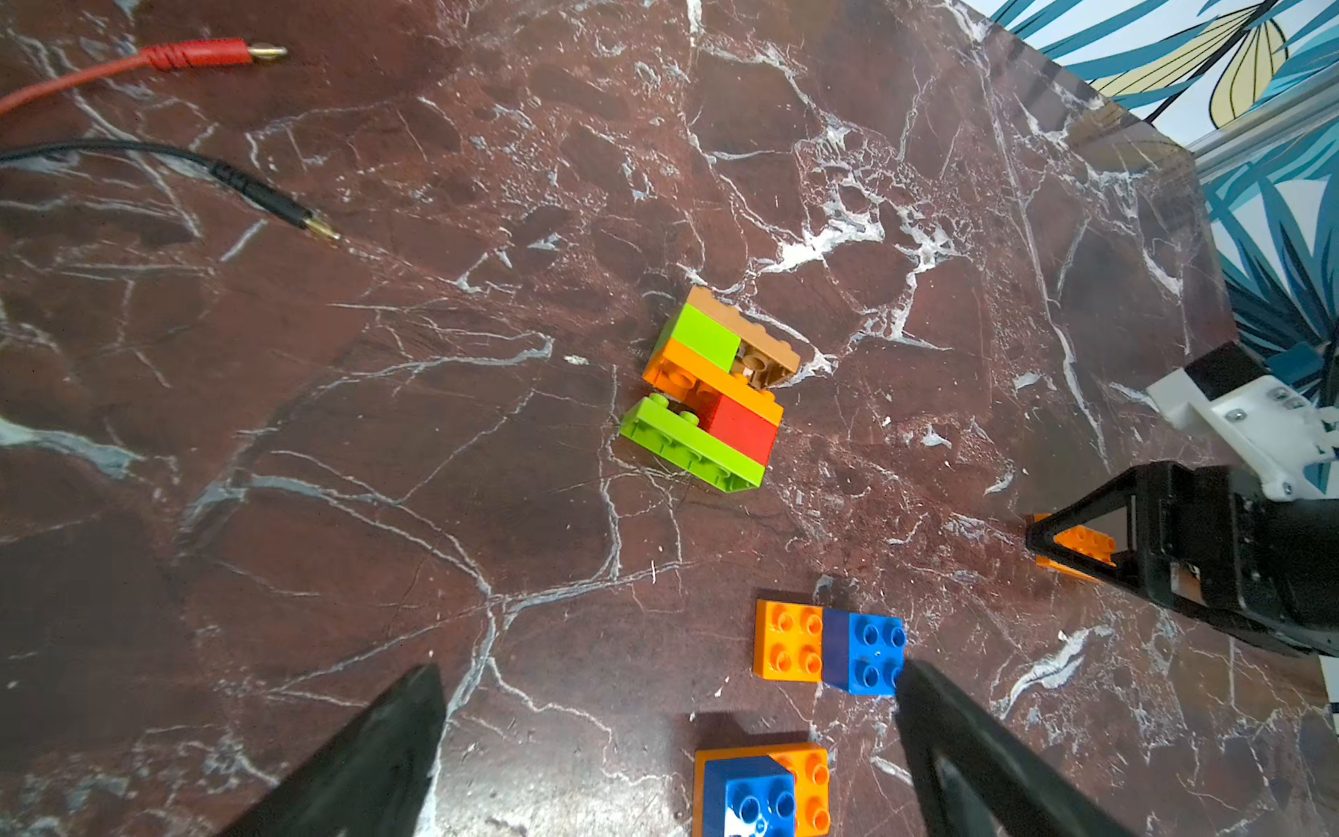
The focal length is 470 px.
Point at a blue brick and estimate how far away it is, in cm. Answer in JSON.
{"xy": [862, 640], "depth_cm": 21.2}
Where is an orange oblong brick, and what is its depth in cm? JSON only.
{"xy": [681, 373], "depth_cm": 21.9}
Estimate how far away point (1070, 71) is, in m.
0.48
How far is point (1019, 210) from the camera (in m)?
0.39
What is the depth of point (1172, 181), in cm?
52.3
